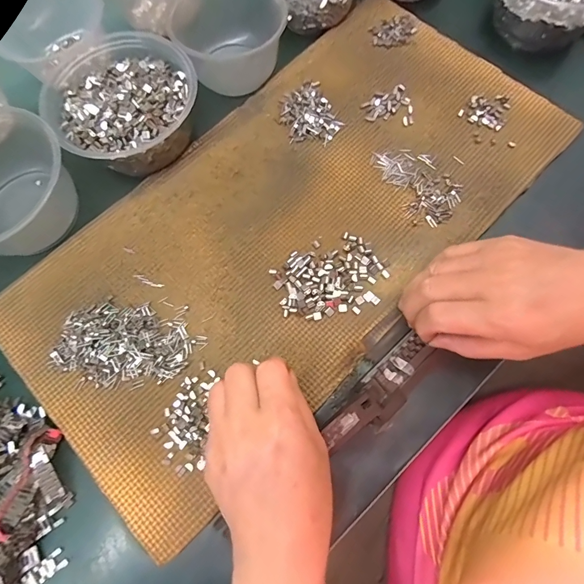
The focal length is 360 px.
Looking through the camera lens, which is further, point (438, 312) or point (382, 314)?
point (382, 314)

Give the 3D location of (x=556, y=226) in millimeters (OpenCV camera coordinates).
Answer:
(370, -92, 502)

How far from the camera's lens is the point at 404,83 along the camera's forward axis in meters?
0.362

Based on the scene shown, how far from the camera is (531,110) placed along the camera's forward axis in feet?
1.139

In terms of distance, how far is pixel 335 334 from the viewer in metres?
0.297

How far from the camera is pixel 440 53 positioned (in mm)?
376

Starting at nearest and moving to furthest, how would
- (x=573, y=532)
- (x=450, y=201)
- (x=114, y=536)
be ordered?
(x=573, y=532)
(x=114, y=536)
(x=450, y=201)

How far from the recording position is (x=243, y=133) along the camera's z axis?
360 millimetres

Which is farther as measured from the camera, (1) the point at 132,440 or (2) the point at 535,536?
(1) the point at 132,440

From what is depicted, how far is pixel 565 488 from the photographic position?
0.676 ft

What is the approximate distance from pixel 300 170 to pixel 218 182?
0.080 meters

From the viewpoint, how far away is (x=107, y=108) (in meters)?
0.308

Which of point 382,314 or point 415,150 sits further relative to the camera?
point 415,150

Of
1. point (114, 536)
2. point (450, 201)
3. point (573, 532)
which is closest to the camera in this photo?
point (573, 532)

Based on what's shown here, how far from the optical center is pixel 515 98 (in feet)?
1.152

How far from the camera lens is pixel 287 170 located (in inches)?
13.65

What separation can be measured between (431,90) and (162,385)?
1.255 ft

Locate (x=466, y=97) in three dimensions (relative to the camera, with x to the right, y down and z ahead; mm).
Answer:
(175, -195, 358)

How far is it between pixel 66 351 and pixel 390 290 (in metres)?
0.276

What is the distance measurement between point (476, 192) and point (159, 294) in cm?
30.2

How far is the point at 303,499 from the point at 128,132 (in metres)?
0.312

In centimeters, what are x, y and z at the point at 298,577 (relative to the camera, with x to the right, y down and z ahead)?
(0.3, 15.6, 19.6)

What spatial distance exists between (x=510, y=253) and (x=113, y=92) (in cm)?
34.5
